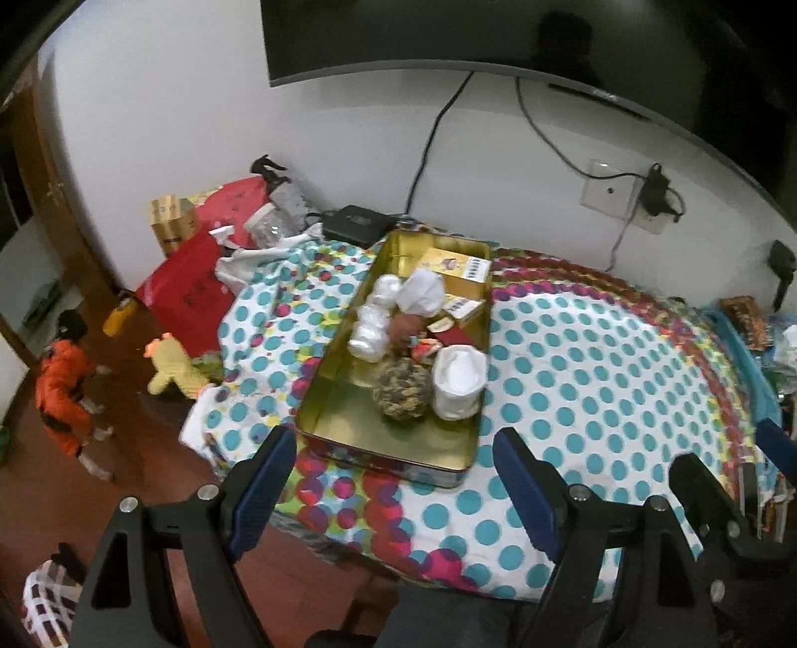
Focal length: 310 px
Prompt: Moving the gold tin tray at (338, 417) toward the yellow plush duck: is that a move to the left or to the right in this view?
A: left B: right
Response: A: left

Prompt: As the camera sees it, how much left or right, up or down, and forward or back does the woven ball at (402, 395) need to travel to get to the yellow plush duck at (167, 354)?
A: 17 inches left / 1 inch up / 8 inches forward B: 17 inches right / 1 inch down / 8 inches forward C: 17 inches left / 1 inch down / 8 inches forward D: 17 inches right / 1 inch up / 8 inches forward
Response: A: 17 inches left / 1 inch up / 8 inches forward

Prompt: Is the woven ball too wide to fit between gripper fingers that open to 1.2 inches?
A: No B: Yes
Response: B: Yes

Prompt: Measured from the camera, is the yellow plush duck farther or closer than the gold tin tray at (338, 417)?
A: closer B: farther
Response: B: farther

